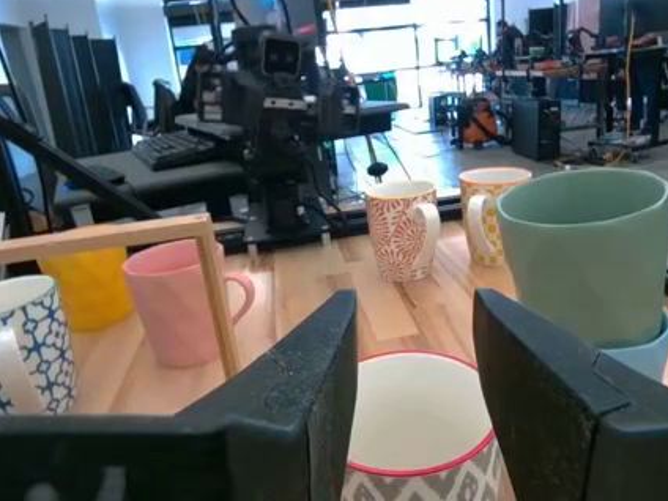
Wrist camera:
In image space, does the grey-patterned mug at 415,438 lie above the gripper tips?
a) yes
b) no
b)
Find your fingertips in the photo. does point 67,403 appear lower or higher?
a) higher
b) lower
b)
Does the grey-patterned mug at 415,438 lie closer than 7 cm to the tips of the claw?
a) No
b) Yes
a)
